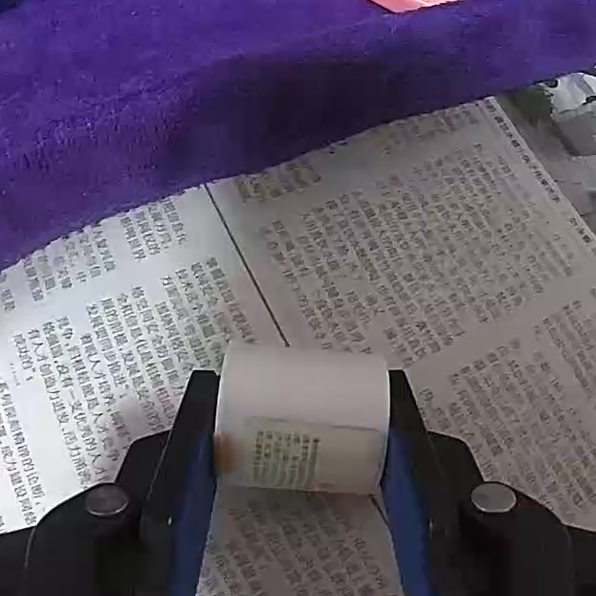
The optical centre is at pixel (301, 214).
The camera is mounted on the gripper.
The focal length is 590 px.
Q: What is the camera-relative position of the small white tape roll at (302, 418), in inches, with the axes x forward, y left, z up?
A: (4.0, 0.0, -1.2)
